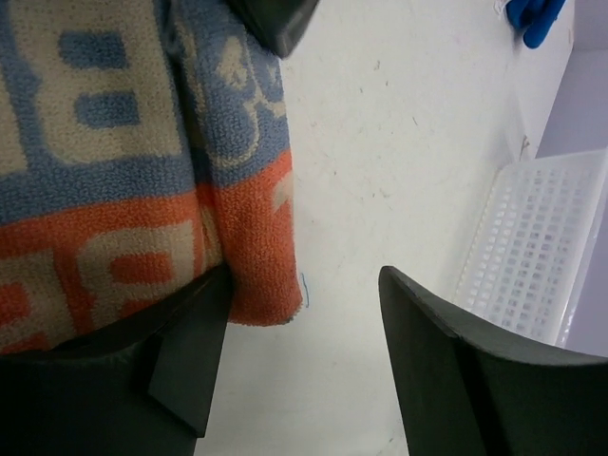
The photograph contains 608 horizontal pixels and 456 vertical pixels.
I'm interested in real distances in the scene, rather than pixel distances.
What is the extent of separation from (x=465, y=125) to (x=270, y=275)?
0.27 meters

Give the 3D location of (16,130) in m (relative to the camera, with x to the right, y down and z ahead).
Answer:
(-0.072, -0.025, 0.091)

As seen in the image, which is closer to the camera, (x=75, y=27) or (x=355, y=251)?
(x=75, y=27)

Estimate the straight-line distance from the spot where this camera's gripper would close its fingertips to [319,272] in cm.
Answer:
6.8

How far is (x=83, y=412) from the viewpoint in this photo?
0.186 ft

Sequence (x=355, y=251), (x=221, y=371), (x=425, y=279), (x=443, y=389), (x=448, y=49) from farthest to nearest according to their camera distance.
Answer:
1. (x=425, y=279)
2. (x=448, y=49)
3. (x=355, y=251)
4. (x=221, y=371)
5. (x=443, y=389)

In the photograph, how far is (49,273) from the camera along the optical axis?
10.6cm

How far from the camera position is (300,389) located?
0.23 m

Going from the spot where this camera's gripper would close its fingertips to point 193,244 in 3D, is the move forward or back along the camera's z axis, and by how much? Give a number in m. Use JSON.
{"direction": "back", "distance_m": 0.027}

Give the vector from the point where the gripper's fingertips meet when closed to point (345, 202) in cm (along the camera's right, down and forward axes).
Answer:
(2.1, -3.6, 7.0)

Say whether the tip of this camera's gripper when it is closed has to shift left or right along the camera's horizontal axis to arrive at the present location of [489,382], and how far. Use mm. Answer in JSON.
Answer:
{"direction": "right", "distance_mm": 33}

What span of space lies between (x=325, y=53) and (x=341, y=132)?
1.60 inches

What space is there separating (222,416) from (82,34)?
167 mm

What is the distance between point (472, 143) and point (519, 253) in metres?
0.13

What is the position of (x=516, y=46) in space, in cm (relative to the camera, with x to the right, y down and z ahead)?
(22.0, -20.2, 39.6)

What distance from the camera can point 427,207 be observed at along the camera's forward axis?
31.3cm

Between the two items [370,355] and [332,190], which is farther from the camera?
[370,355]

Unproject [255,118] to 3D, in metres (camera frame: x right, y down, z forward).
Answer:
(-0.018, -0.036, 0.116)

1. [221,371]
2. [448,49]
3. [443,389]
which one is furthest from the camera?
[448,49]

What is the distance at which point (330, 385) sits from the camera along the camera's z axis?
25.7cm

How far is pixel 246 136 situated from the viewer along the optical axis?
0.379 ft

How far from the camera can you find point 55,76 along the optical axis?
9.3 centimetres

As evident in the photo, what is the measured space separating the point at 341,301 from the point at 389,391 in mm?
153

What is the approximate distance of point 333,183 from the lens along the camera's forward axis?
20.7cm

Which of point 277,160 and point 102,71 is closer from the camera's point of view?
point 102,71

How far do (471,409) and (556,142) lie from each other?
0.71 meters

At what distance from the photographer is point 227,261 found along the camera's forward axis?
13.8cm
